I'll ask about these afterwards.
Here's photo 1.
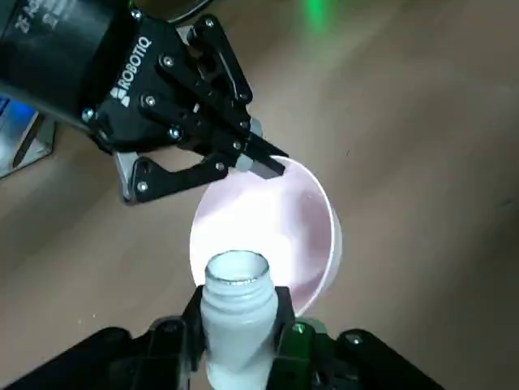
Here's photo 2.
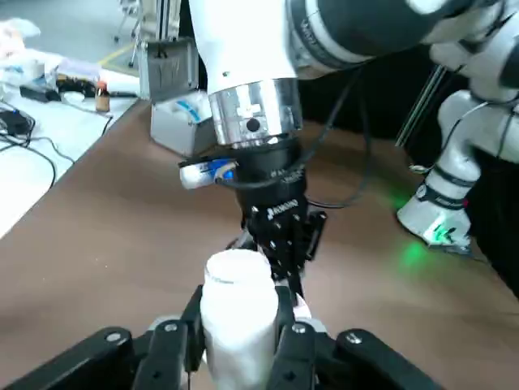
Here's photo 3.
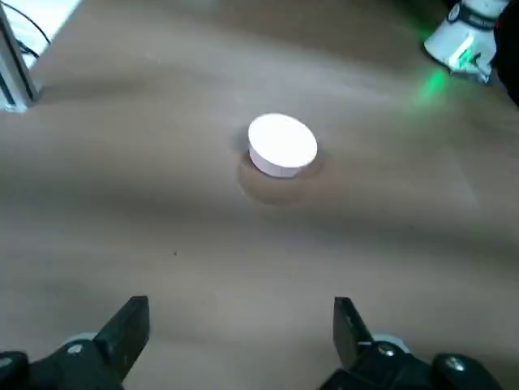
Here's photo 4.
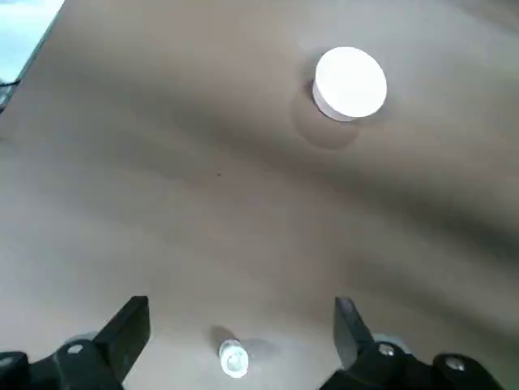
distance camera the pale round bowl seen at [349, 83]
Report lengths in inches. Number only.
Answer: 19.3
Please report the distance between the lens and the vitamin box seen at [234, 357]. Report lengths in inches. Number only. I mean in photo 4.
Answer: 14.9
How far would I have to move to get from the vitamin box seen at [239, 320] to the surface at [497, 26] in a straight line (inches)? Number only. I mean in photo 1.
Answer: 25.6
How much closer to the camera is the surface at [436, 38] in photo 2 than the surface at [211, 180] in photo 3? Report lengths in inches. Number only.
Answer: 3.9
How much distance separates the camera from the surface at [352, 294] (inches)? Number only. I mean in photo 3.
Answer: 17.5
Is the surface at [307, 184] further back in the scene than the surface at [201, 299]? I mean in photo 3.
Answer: yes
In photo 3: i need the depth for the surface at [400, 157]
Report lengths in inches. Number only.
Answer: 25.3
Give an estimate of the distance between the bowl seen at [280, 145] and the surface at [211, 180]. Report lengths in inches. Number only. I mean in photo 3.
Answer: 5.1
